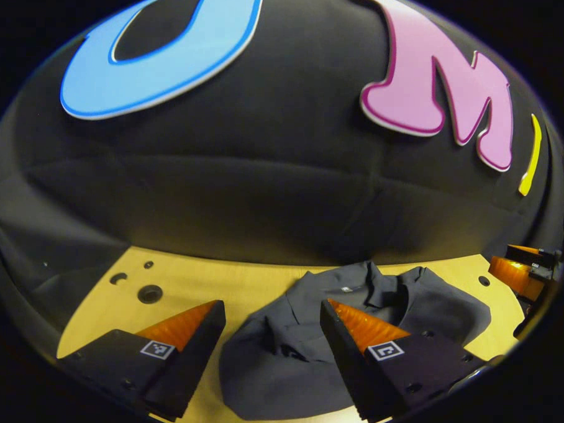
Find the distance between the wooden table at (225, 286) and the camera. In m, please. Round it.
about 0.35 m

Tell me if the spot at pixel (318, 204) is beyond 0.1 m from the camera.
yes

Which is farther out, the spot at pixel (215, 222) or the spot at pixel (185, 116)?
the spot at pixel (215, 222)

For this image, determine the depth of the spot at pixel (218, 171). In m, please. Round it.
about 0.23 m

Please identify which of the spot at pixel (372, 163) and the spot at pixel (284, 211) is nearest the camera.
the spot at pixel (372, 163)

